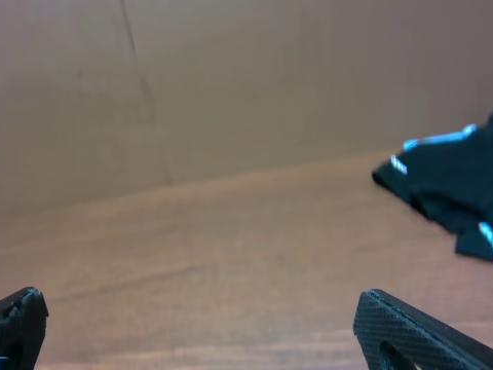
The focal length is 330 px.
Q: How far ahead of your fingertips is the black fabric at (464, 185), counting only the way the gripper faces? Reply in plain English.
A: 0.279 m in the pointing direction.
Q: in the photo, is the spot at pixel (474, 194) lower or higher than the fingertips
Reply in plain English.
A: The spot at pixel (474, 194) is higher in the photo.
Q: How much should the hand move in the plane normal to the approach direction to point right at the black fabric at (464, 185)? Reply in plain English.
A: The gripper should go 0.306 m to the right and 0.090 m down.
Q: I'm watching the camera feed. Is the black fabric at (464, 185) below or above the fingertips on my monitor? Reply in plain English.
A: The black fabric at (464, 185) appears above the fingertips in the picture.
